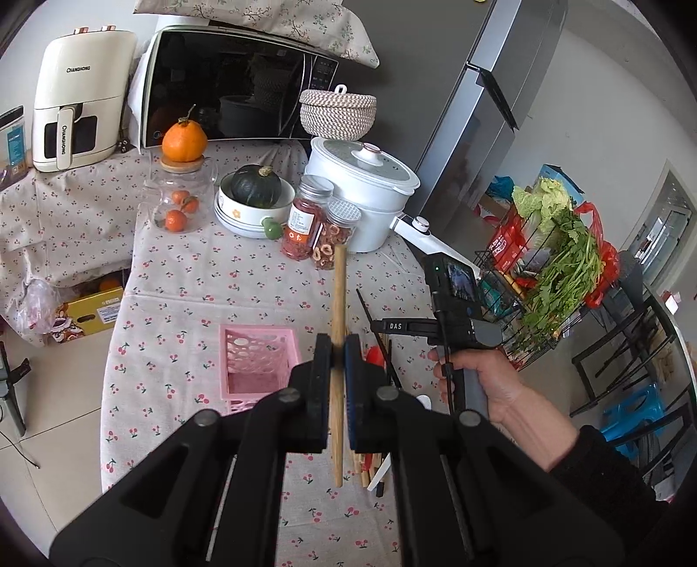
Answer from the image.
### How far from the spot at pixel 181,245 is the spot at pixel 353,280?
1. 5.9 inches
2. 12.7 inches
2

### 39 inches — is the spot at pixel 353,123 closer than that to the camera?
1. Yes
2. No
1

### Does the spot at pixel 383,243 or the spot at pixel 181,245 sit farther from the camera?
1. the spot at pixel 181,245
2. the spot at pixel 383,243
2

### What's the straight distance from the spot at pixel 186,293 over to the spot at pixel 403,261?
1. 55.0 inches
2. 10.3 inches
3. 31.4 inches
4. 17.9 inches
4

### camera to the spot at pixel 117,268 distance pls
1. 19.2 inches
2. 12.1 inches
1

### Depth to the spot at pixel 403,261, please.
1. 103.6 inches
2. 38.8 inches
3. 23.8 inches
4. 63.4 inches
3

